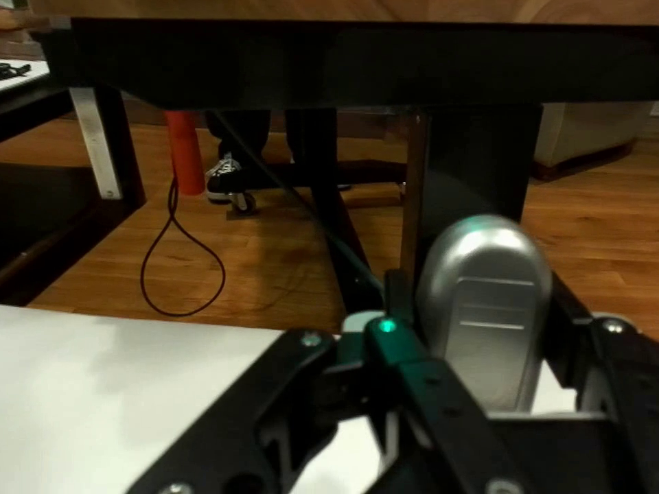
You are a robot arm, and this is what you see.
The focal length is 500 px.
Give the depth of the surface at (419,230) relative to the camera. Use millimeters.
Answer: Maybe 440 millimeters.
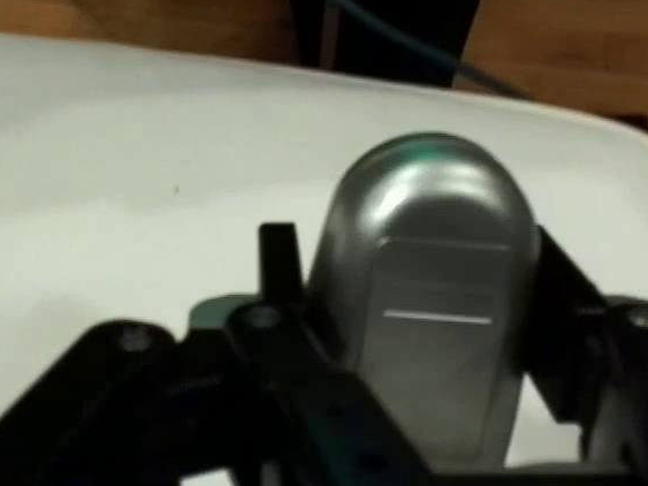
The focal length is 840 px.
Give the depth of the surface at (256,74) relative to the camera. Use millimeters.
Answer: Maybe 469 millimeters.
